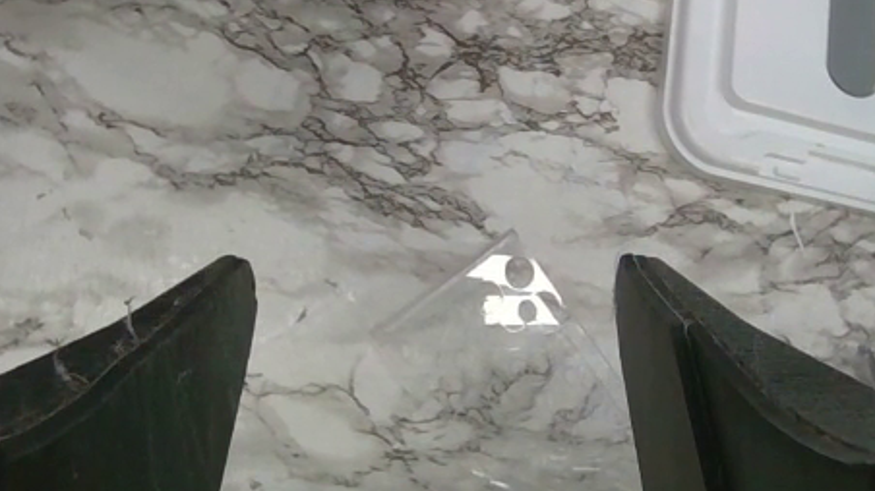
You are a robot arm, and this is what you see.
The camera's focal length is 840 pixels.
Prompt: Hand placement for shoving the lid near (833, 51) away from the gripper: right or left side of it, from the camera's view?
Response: Left

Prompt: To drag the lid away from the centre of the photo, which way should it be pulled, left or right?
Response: Right

